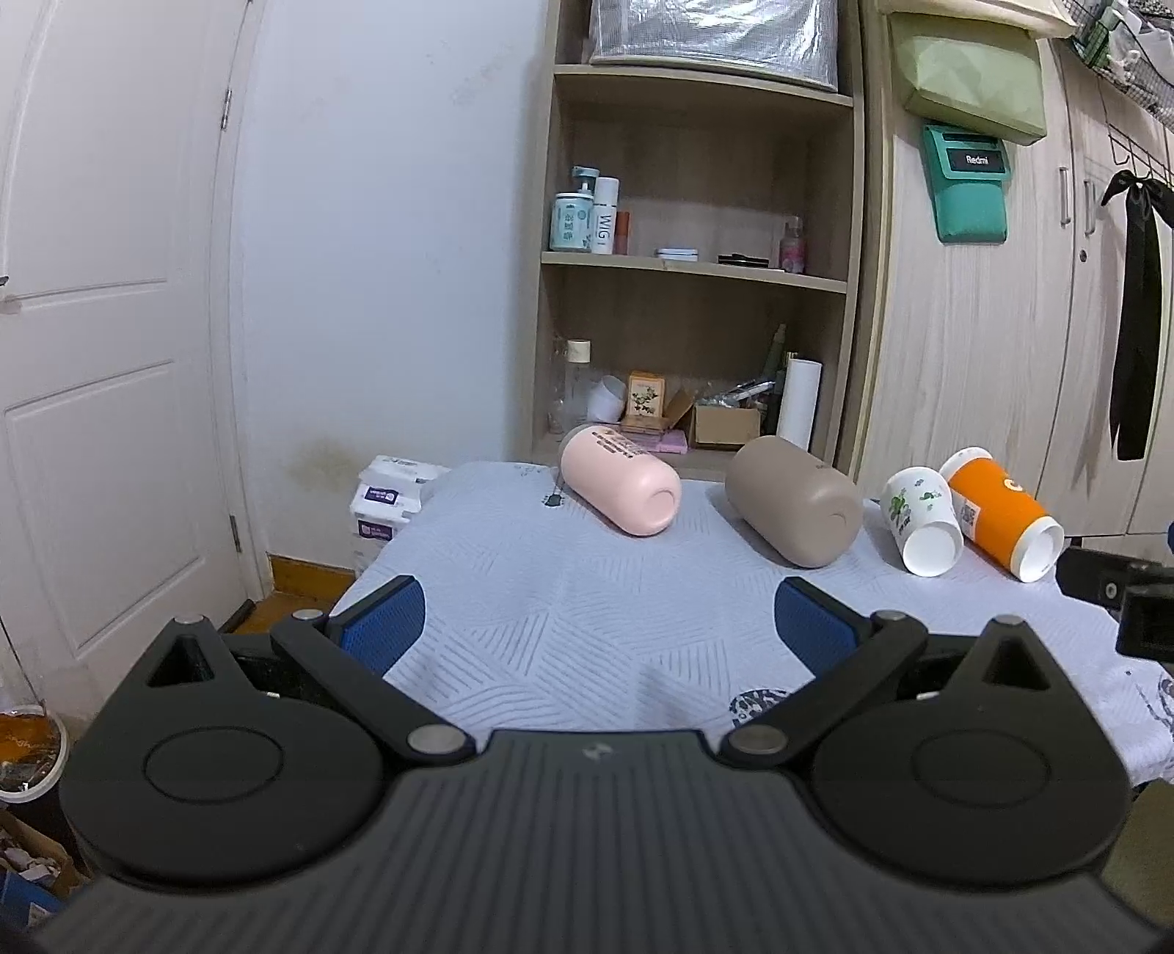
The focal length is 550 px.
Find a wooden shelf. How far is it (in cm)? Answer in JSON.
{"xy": [698, 267], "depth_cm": 75.0}
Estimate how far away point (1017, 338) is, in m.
0.648
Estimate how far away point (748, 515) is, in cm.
41.8
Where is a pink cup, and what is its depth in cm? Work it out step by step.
Pixel: (621, 481)
Edge pixels: (597, 512), (640, 448)
Size in pixels = sqrt((640 - 597)^2 + (512 - 448)^2) = 77 px
Real size ≈ 6.0 cm
Distance = focal length * real size / size in pixels = 550 * 6.0 / 77 = 42.9 cm
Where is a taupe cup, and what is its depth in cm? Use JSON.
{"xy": [797, 501], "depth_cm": 36.1}
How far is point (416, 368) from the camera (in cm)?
118.5
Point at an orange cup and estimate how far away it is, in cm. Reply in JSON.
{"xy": [1002, 512], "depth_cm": 37.7}
